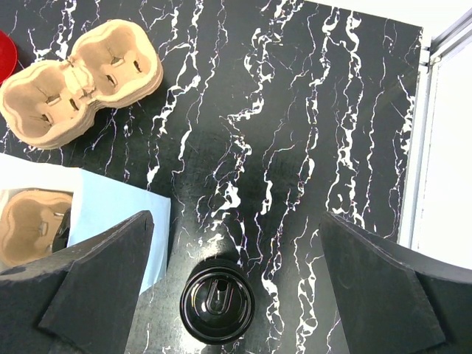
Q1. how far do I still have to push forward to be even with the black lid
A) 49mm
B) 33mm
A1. B

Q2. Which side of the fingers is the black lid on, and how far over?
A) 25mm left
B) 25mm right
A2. A

